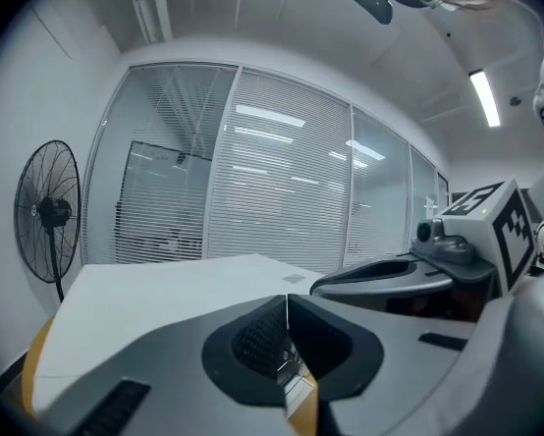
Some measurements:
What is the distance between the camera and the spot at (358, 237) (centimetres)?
119.7
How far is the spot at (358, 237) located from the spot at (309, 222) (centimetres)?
52.9
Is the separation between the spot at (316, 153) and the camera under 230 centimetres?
Yes
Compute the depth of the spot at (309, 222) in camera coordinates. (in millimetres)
1082
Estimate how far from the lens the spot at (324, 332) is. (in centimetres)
6.2
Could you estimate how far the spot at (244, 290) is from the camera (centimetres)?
21.2
